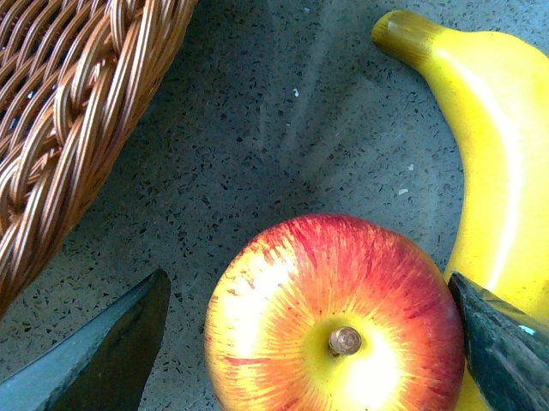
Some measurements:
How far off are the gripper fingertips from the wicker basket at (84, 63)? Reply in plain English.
Distance is 7.9 centimetres.
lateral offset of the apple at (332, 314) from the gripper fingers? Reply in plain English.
Maybe 0.4 centimetres right.
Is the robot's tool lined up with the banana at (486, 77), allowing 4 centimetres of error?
No
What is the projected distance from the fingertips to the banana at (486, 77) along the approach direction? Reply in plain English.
Looks like 6.2 centimetres.
